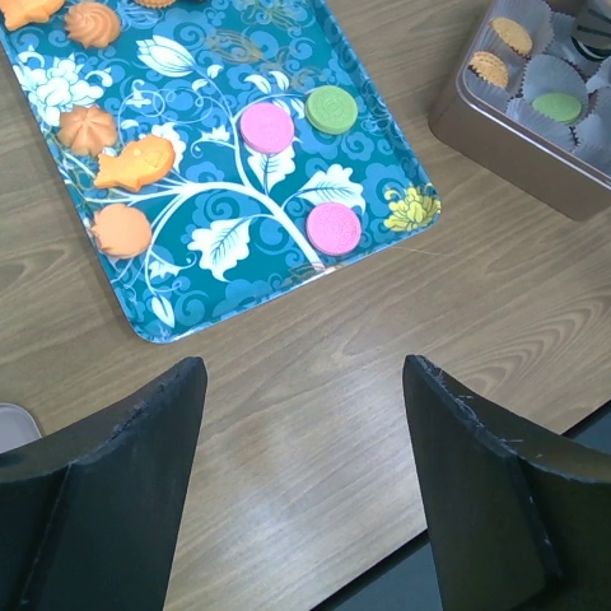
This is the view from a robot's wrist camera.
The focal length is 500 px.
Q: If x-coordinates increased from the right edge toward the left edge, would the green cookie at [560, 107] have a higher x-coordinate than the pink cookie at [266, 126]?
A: no
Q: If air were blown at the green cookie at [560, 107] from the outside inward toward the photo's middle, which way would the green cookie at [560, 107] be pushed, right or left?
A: left
